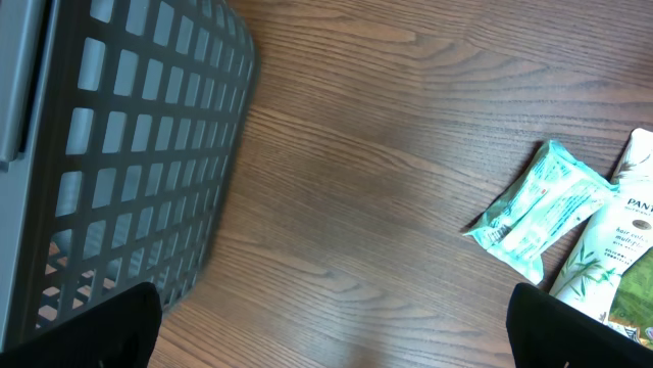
By how much, and which way, is the grey plastic lattice basket located at x=141, y=66 off to the side of the gripper?
11.3 cm left
For alignment with the teal packet located at x=561, y=192, what lateral step should the arm take?
21.7 cm right
What up/down adjustment of the end effector, in its own frame, centers it on the grey plastic lattice basket located at x=141, y=66?
4.9 cm up
